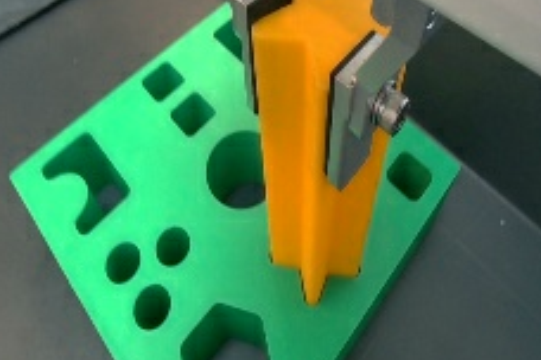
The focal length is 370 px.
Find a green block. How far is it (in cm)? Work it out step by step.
Pixel: (143, 200)
Endpoints: (48, 145), (350, 342)
Apparent size = √((350 - 48)² + (342 - 145)²) = 361 px
True size ≈ 23.6 cm
Distance = focal length × true size / apparent size = 370 × 23.6 / 361 = 24.2 cm
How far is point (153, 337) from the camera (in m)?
0.212
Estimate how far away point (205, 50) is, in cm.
31.1
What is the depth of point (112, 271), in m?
0.237
